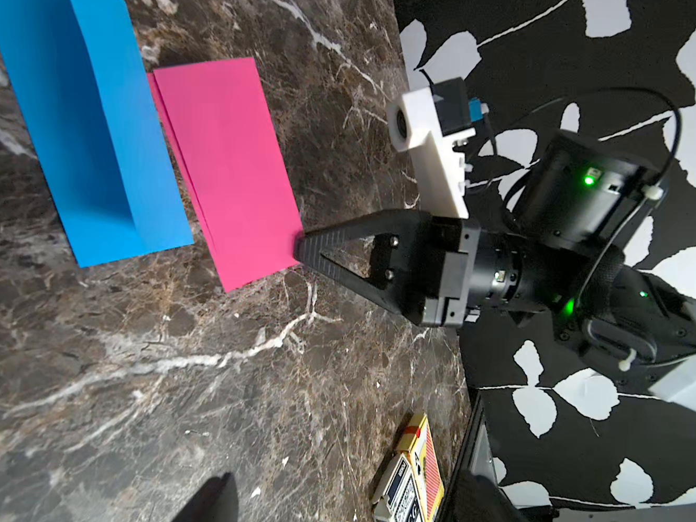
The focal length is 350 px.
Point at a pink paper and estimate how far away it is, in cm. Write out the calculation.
Location: (207, 96)
Opposite edges: (185, 182), (280, 152)
Apparent size = √((280 - 185)² + (182 - 152)²) = 100 px
Real size ≈ 5.7 cm
Distance = focal length · real size / apparent size = 350 · 5.7 / 100 = 19.9 cm
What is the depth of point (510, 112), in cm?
59.4
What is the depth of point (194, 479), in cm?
18.8
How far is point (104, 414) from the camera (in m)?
0.15
